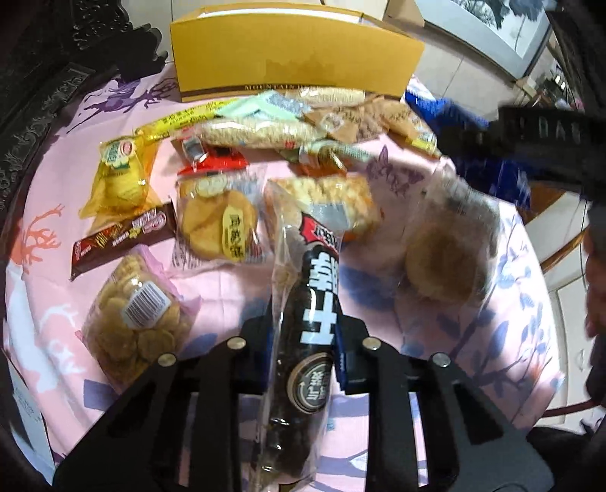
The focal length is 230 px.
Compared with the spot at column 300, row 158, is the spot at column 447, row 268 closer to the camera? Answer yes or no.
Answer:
Yes.
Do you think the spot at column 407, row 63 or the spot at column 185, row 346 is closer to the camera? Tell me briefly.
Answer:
That would be the spot at column 185, row 346.
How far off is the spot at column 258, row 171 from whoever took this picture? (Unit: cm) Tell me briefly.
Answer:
Its depth is about 19.9cm.
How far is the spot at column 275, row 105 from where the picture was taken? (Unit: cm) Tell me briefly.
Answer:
Depth: 22.6cm.
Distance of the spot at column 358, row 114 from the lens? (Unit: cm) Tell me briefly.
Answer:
Approximately 21.4cm.
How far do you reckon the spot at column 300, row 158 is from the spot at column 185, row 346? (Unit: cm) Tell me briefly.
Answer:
About 17.1cm apart.
